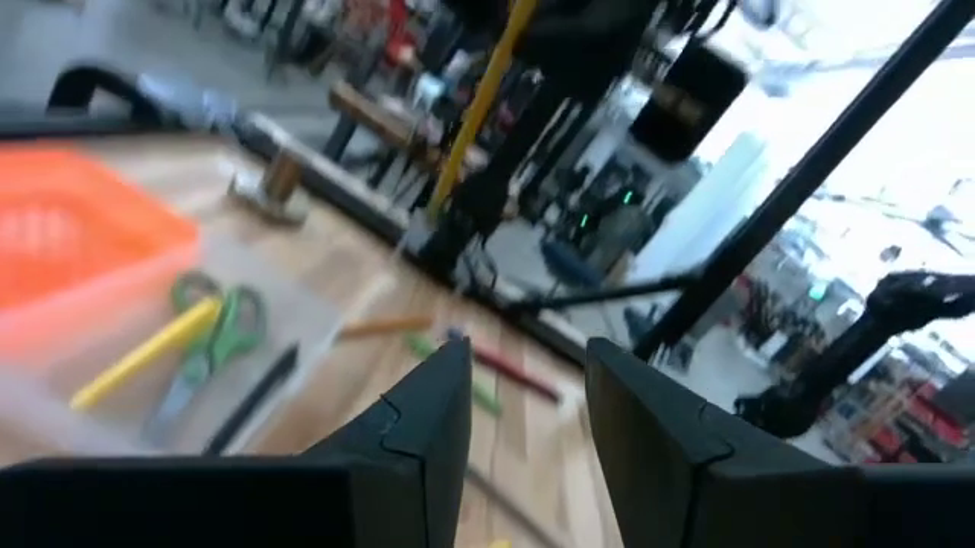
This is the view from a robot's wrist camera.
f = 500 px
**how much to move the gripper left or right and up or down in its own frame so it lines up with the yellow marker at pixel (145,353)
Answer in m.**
Move 0.229 meters left and 0.095 meters down.

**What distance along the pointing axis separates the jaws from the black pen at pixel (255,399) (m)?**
Still 0.193 meters.

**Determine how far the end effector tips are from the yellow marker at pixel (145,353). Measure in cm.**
30.4 centimeters.

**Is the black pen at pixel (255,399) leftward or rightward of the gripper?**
Left for the black pen at pixel (255,399).

